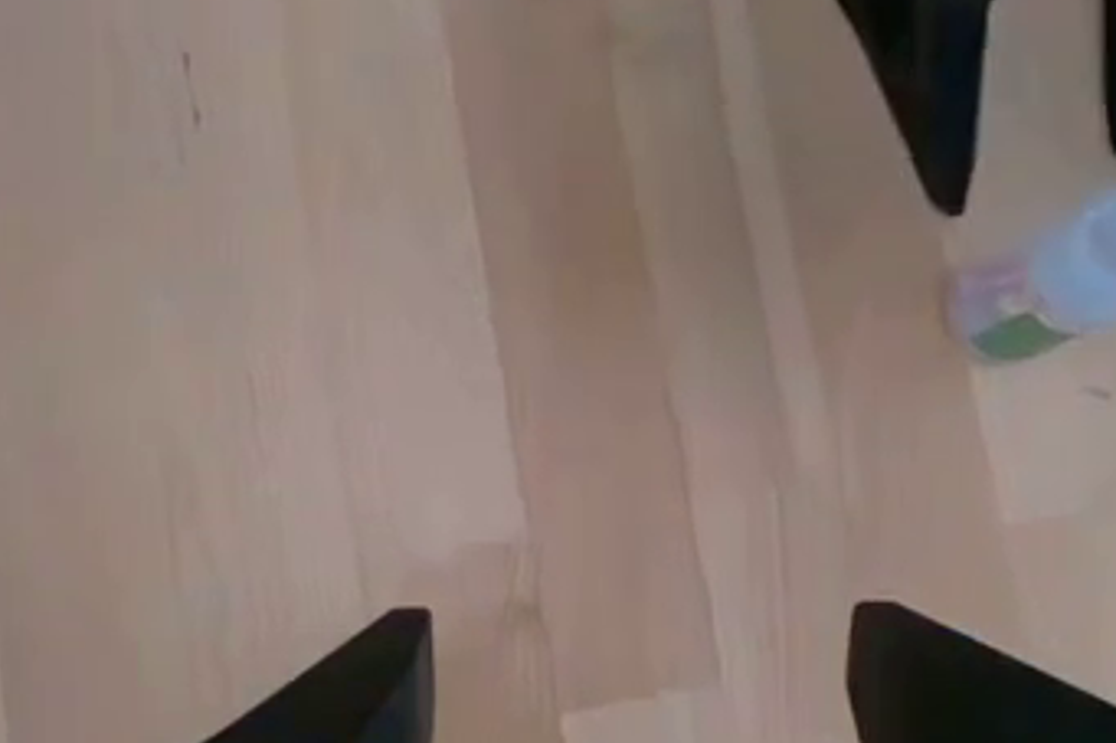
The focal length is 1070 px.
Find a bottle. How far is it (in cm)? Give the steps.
Position in the image: (1098, 270)
Opposite edges: (1044, 238), (1094, 330)
Span in pixels = √((1094 - 1044)² + (330 - 238)²) = 105 px
Actual span ≈ 2.7 cm
Distance from the camera = focal length · actual span / span in pixels = 1070 · 2.7 / 105 = 27.5 cm
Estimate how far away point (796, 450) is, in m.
0.312
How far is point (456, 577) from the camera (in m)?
0.293
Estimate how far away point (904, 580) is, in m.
0.311
